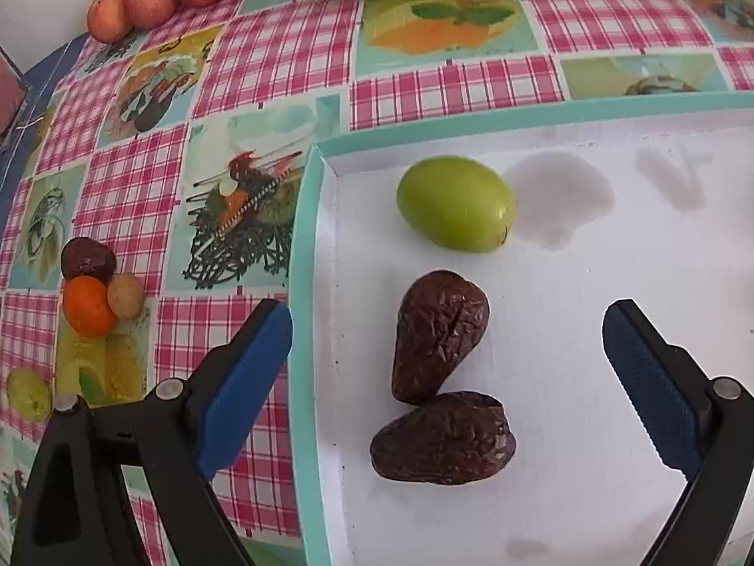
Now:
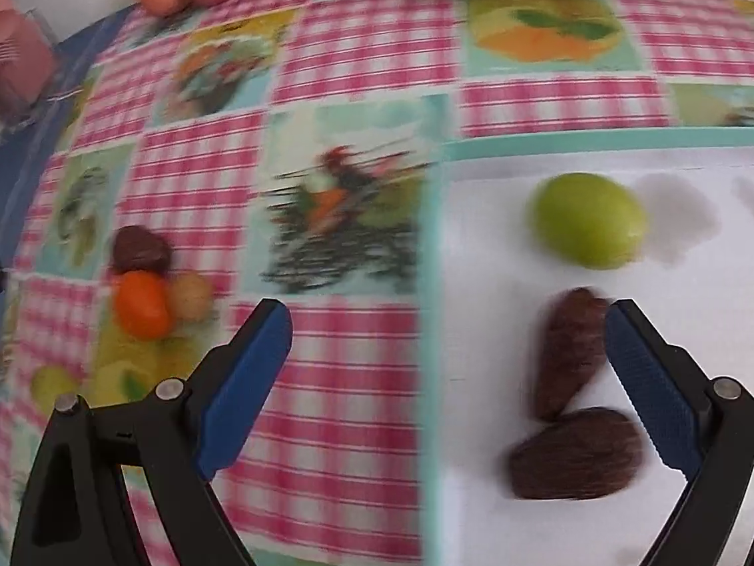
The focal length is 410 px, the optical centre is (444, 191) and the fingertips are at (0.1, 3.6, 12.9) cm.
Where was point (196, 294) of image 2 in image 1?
[127, 293]
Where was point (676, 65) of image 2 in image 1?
[576, 41]
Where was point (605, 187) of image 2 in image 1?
[465, 170]
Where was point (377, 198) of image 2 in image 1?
[275, 197]
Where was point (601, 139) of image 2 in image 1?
[474, 122]
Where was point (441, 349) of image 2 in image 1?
[309, 334]
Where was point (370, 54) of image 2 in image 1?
[277, 63]
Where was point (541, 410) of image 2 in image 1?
[402, 392]
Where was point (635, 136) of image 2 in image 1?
[509, 116]
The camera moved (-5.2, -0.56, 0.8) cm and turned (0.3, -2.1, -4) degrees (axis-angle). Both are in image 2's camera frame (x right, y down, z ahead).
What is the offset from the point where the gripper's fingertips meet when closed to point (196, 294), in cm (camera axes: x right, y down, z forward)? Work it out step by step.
Match in image 1: (127, 293)
Lens distortion: too large to triangulate
Depth ≈ 17.4 cm
Right of the camera ≈ -12.5 cm
Down from the camera ≈ 5.2 cm
Offset = (right, down, depth) - fingertips = (-12.5, 5.2, 17.4) - (0.1, 3.6, 12.9) = (-12.6, 1.6, 4.5) cm
Between the fingers? no
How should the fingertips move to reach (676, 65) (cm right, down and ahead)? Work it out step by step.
Match in image 1: (576, 41)
Lens distortion: too large to triangulate
Depth ≈ 22.5 cm
Right of the camera ≈ 15.0 cm
Down from the camera ≈ -8.1 cm
Offset = (right, down, depth) - fingertips = (15.0, -8.1, 22.5) - (0.1, 3.6, 12.9) = (14.9, -11.7, 9.6) cm
Between the fingers? no
